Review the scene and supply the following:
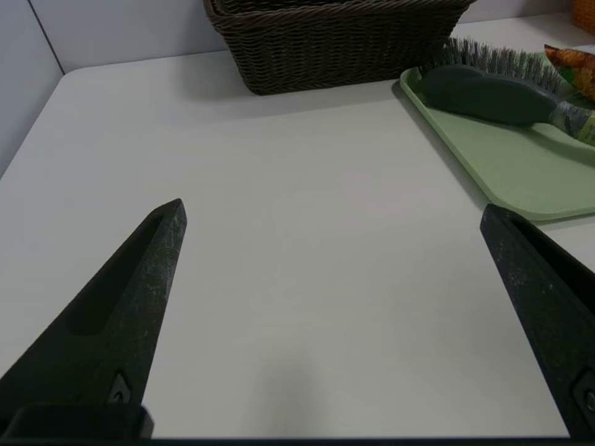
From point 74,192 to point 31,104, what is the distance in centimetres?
20.1

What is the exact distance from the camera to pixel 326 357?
23.4cm

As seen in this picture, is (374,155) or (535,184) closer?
(535,184)

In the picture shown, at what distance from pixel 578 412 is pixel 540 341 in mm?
16

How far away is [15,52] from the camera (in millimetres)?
462

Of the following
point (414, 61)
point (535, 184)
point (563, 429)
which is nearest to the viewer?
point (563, 429)

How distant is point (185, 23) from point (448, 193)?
0.44 meters

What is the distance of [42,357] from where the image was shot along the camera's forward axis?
0.07 m

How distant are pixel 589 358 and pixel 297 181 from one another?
292mm

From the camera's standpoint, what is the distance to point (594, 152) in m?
0.35

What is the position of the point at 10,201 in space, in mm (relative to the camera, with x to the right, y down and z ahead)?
(-261, -19, 362)

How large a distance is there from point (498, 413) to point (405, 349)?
56 mm

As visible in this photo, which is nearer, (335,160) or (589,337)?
(589,337)

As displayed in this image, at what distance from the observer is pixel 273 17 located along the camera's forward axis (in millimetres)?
388

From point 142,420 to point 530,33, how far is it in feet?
2.24

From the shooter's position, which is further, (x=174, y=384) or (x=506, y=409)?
(x=174, y=384)

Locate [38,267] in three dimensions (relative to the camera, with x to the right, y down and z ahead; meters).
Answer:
(-0.196, 0.034, 0.302)

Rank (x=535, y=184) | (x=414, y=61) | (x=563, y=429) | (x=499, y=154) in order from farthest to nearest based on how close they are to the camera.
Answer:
(x=414, y=61)
(x=499, y=154)
(x=535, y=184)
(x=563, y=429)

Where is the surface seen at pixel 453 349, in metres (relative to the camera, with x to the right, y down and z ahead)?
(0.092, 0.074, 0.232)

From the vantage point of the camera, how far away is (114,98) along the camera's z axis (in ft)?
1.64

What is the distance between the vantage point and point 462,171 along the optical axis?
0.35m

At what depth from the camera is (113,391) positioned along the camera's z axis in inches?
2.89

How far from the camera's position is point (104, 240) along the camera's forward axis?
1.043 ft
